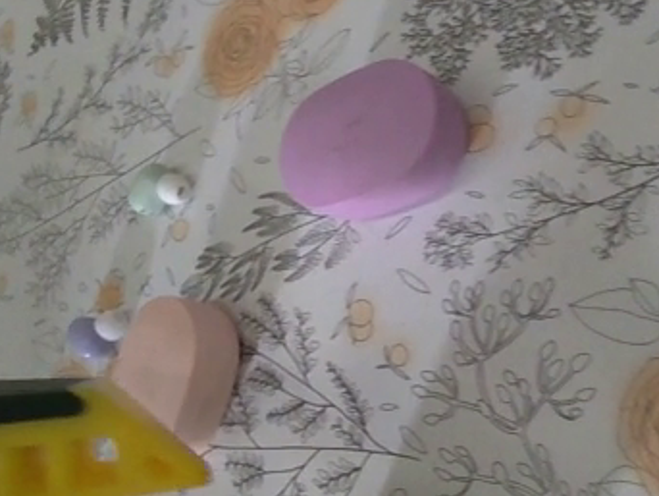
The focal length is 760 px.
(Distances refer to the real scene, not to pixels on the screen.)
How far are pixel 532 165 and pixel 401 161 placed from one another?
0.124ft

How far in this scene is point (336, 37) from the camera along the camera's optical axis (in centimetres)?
27.2

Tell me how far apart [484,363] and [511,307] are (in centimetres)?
1.8

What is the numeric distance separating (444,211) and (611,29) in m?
0.070

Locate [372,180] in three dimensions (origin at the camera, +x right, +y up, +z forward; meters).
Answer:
(0.013, 0.019, 0.216)

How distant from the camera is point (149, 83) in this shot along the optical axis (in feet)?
1.114

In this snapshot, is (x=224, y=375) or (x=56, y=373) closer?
(x=224, y=375)

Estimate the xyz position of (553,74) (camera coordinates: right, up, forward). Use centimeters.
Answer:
(6.5, 5.0, 21.3)

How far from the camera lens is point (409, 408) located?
223 millimetres

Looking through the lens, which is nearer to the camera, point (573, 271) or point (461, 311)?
point (573, 271)

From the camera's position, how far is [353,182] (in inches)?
8.67

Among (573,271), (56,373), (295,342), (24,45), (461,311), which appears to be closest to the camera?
(573,271)

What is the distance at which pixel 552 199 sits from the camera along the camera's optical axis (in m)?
0.206

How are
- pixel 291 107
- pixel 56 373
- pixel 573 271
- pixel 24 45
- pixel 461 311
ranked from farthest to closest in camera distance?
1. pixel 24 45
2. pixel 56 373
3. pixel 291 107
4. pixel 461 311
5. pixel 573 271

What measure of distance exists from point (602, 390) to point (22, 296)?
286 millimetres

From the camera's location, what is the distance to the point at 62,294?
1.158 feet

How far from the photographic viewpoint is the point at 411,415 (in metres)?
0.222

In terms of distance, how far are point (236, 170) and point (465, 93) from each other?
100mm

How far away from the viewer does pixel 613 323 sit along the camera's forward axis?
18.8 centimetres

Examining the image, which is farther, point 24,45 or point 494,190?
point 24,45

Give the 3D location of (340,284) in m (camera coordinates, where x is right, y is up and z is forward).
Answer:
(0.004, -0.012, 0.250)

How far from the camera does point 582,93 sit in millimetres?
206

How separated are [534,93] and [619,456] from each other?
104 mm
